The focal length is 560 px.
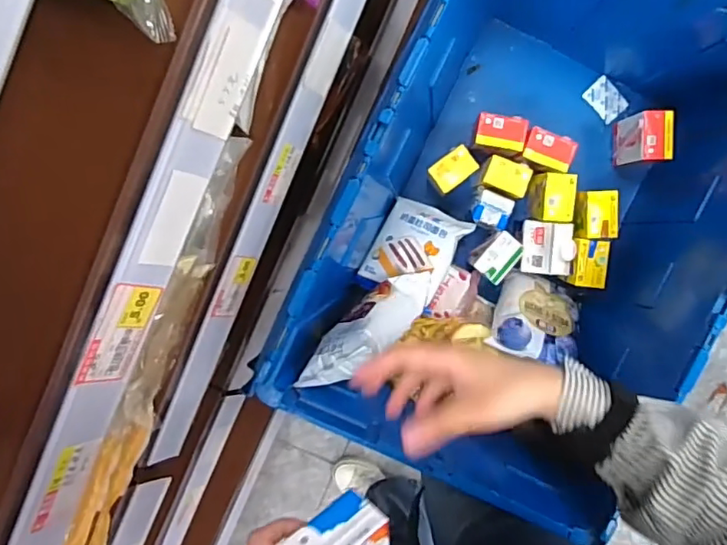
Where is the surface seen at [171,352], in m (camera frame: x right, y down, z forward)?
(-0.184, 0.077, 0.576)

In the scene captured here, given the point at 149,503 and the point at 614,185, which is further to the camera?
the point at 614,185

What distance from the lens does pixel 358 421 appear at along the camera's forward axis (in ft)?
2.004

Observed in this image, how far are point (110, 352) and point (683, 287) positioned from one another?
66.1 centimetres

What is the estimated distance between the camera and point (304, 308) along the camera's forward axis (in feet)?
1.958

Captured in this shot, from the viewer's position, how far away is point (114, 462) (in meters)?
0.560

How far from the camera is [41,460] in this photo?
38.2cm

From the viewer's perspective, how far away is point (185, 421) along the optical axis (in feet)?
2.079

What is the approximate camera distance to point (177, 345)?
578mm

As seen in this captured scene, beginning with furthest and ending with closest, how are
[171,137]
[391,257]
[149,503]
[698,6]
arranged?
[391,257] → [149,503] → [698,6] → [171,137]

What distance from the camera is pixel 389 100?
540 mm

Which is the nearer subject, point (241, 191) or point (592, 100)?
point (241, 191)

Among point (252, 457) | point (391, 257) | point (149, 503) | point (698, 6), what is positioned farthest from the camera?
point (252, 457)

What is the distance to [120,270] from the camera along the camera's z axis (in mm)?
366

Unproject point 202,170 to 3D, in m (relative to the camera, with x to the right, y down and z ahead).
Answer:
(-0.103, -0.067, 0.382)

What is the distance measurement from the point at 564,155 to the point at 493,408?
17.05 inches

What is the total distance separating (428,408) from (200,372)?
268 millimetres

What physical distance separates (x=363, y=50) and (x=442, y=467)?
1.836 feet

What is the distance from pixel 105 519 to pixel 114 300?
32.7 centimetres

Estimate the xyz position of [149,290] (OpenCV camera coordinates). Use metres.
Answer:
(-0.139, 0.011, 0.390)

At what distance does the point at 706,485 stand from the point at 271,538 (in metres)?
0.308

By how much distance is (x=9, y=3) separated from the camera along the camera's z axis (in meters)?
0.185

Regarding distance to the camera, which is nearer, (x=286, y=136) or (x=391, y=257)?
(x=286, y=136)
